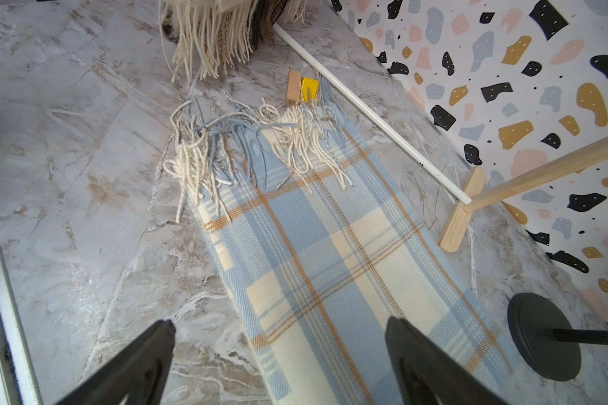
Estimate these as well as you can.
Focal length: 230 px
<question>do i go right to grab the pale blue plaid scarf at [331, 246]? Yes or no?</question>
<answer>yes</answer>
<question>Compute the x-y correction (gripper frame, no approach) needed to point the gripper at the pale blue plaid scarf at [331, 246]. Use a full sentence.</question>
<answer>In the tool frame, pointing the fingers straight at the pale blue plaid scarf at [331, 246] calls for a shift of 6.7 centimetres right and 10.6 centimetres down.</answer>
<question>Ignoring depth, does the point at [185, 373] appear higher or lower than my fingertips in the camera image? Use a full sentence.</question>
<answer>In the camera image, the point at [185, 373] appears lower than the fingertips.</answer>
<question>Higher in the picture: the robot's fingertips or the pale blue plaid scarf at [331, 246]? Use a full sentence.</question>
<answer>The pale blue plaid scarf at [331, 246] is higher in the picture.</answer>
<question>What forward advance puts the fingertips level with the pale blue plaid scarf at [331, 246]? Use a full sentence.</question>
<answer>For the fingertips to be even with the pale blue plaid scarf at [331, 246], the arm must advance 19.5 centimetres.</answer>
